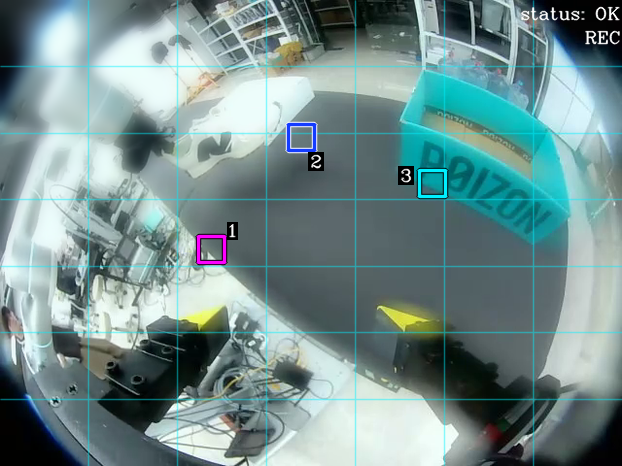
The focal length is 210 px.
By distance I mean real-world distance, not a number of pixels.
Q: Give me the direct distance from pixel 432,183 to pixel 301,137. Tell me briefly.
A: As the crow flies, pixel 432,183 to pixel 301,137 is 39.5 centimeters.
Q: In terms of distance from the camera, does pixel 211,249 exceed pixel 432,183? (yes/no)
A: yes
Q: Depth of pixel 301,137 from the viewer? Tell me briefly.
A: Pixel 301,137 has a depth from the camera of 57.2 centimeters.
